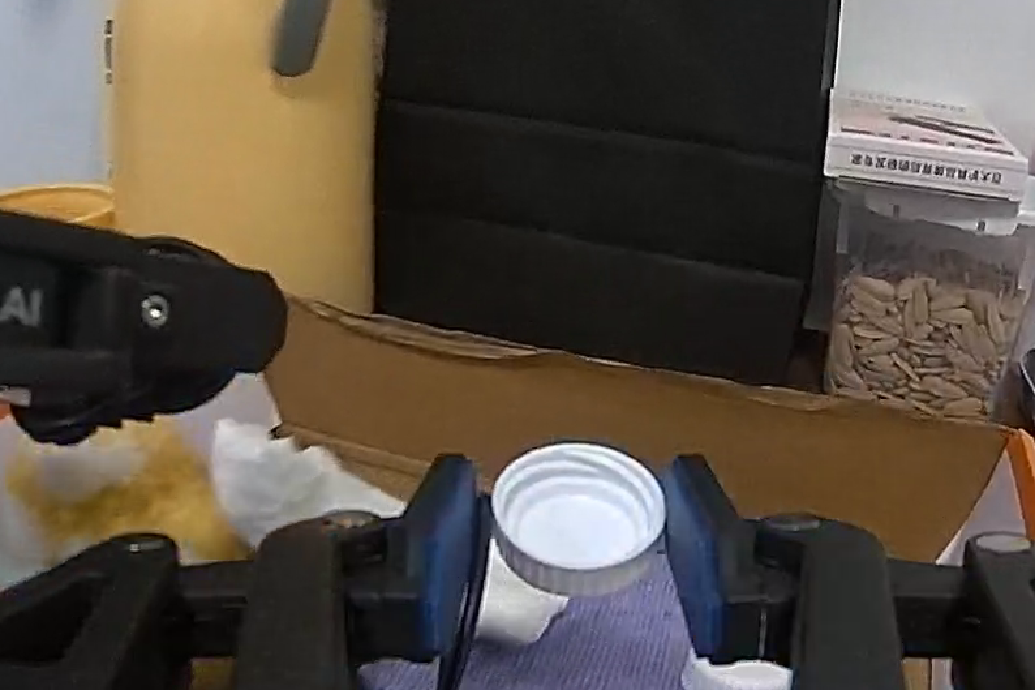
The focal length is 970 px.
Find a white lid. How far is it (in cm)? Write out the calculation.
Pixel: (579, 511)
Edges: (578, 442), (578, 595)
Size in the image = 595 − 442 = 153 px
True size ≈ 2.2 cm
Depth = focal length × true size / size in the image = 970 × 2.2 / 153 = 13.9 cm
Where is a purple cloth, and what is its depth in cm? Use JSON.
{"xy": [601, 669], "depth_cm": 23.6}
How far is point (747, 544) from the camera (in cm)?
10.3
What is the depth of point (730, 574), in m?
0.10
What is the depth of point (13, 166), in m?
0.83
